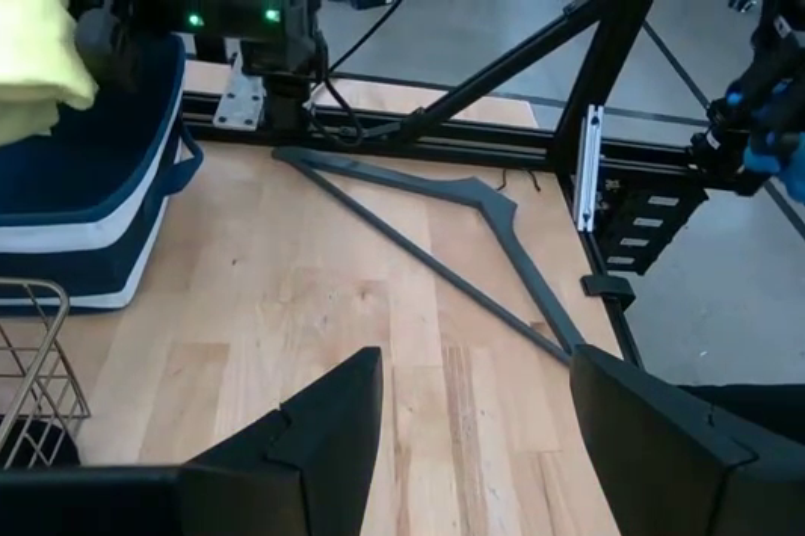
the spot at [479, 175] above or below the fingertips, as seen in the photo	Above
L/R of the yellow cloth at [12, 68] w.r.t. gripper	Left
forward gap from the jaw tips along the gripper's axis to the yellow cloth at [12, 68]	8.5 in
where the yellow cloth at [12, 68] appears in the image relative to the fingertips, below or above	Above
